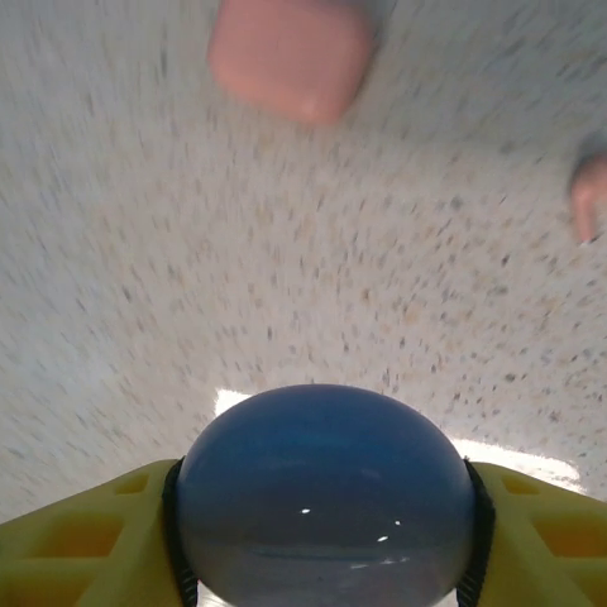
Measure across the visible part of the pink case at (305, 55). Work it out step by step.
Physical size ≈ 5.8 cm
Edge pixels: (215, 26), (363, 75)
Size in the image = √((363 − 215)² + (75 − 26)²) = 156 px
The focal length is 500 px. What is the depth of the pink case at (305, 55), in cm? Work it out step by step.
Distance = focal length × physical size / size in the image = 500 × 5.8 / 156 = 18.6 cm
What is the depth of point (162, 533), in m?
0.07
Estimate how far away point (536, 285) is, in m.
0.19
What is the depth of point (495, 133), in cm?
18.5
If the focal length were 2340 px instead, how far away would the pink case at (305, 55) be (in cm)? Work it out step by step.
Distance = focal length × physical size / size in the image = 2340 × 5.8 / 156 = 87.0 cm
